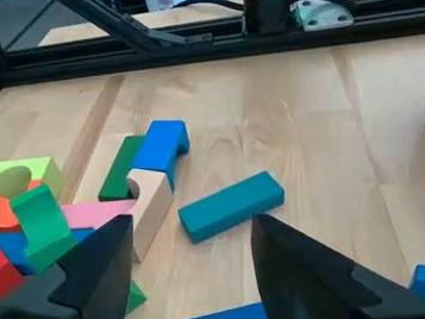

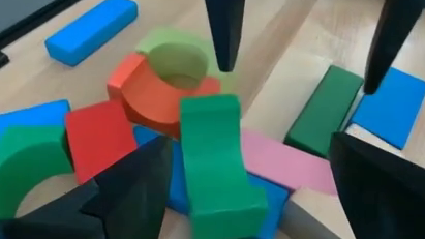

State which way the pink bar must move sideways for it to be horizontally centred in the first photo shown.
right
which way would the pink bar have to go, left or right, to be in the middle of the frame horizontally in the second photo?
left
